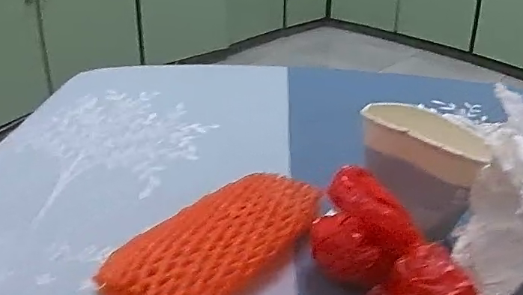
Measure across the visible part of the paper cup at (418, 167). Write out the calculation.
Real size ≈ 6.7 cm
Opposite edges: (363, 140), (469, 193)
Size in the image = √((469 - 363)² + (193 - 140)²) = 119 px
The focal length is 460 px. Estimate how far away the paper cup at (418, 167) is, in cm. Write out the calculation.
Depth = focal length × real size / size in the image = 460 × 6.7 / 119 = 25.9 cm
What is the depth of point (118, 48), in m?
1.67
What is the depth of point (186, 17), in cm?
185.1
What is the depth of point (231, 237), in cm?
24.1
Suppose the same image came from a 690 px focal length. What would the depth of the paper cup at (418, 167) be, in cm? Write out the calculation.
Depth = focal length × real size / size in the image = 690 × 6.7 / 119 = 38.8 cm
